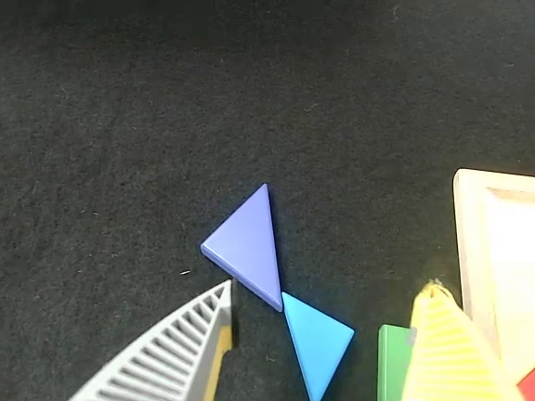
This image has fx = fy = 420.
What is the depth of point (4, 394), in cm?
17.2
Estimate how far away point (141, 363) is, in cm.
9.7
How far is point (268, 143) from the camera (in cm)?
23.6
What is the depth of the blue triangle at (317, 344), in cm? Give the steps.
Physical size ≈ 2.4 cm
Edge pixels: (296, 351), (353, 335)
Apparent size = sqrt((353 - 296)^2 + (351 - 335)^2) = 59 px
Depth = focal length * physical size / apparent size = 420 * 2.4 / 59 = 17.1 cm
